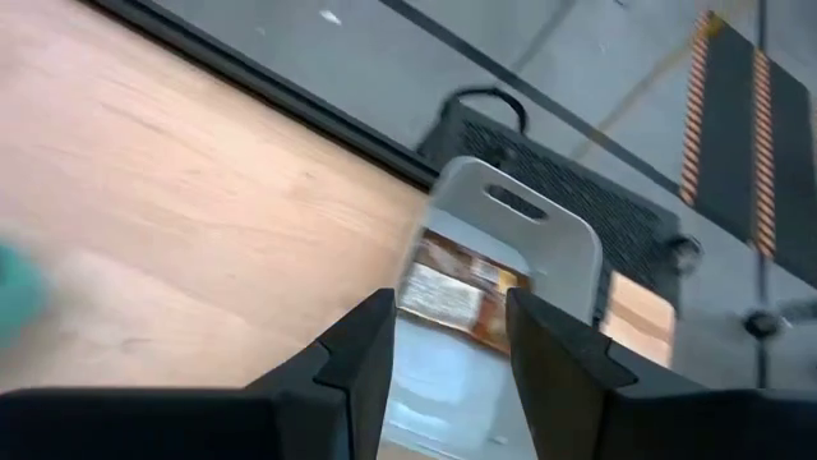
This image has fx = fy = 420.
left or right the brown packet: right
tool tip to the brown packet along axis: 208 millimeters
